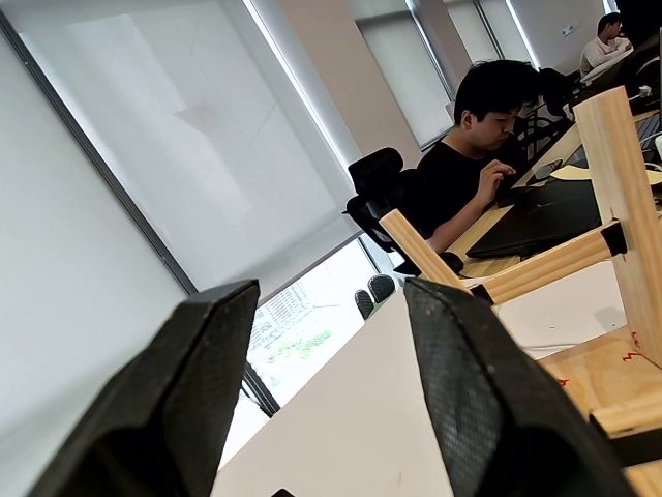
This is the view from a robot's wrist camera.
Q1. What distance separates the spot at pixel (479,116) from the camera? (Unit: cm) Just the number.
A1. 93.3

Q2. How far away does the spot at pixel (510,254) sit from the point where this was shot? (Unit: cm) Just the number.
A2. 61.7

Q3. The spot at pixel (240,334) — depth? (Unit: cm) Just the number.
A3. 8.4

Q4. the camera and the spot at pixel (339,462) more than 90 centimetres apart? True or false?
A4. False.

